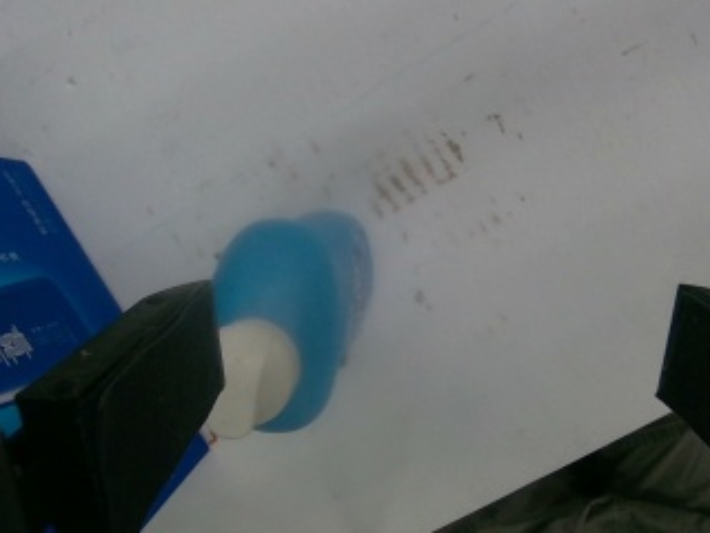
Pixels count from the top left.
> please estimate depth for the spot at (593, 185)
Approx. 315 millimetres
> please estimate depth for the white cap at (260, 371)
Approx. 151 millimetres
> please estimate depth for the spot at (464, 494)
Approx. 354 millimetres
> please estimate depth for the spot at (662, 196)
Approx. 310 millimetres
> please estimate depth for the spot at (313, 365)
Approx. 174 millimetres
